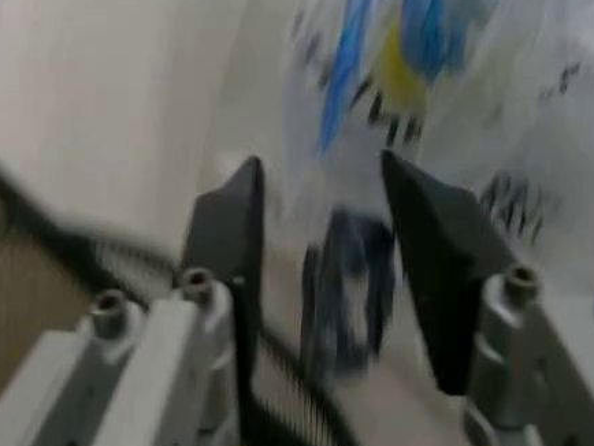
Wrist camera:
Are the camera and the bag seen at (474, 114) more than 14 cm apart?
yep

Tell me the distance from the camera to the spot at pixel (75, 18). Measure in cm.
64.2 cm

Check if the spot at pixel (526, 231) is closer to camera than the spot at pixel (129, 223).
yep

